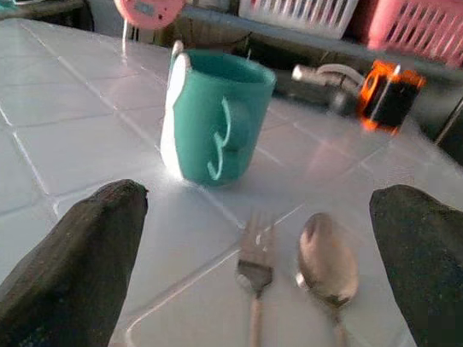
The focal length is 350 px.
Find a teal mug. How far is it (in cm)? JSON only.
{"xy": [219, 93], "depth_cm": 22.7}
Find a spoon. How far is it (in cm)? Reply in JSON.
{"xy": [328, 266], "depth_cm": 21.8}
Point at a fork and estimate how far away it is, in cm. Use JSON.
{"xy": [254, 270], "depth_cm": 21.7}
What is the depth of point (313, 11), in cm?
65.0
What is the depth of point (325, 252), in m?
0.224
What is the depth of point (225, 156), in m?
0.227
